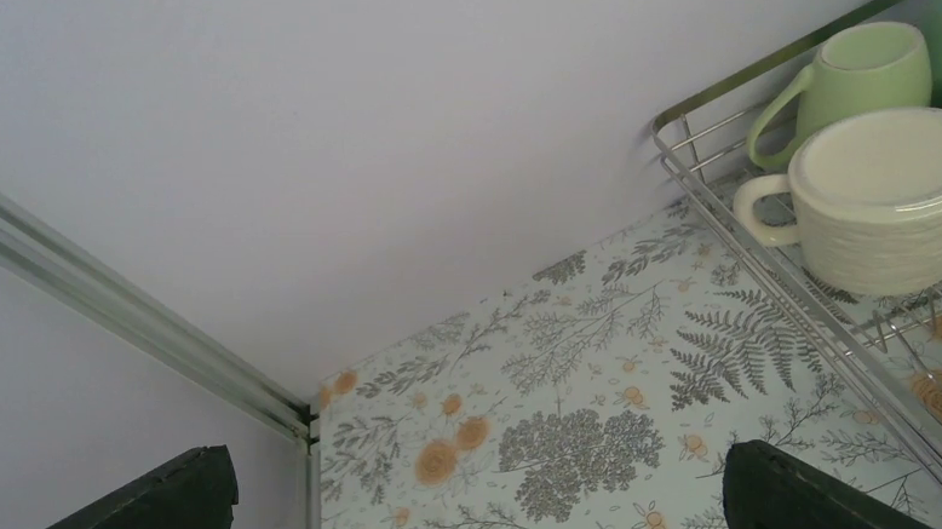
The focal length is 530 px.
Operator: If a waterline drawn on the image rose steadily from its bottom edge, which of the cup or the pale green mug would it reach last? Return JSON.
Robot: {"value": "the pale green mug"}
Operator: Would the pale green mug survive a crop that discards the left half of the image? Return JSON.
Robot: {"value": "yes"}
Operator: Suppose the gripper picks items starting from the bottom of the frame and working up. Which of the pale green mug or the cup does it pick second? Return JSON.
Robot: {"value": "the pale green mug"}
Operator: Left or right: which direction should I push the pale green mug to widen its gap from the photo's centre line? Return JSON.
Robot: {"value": "right"}
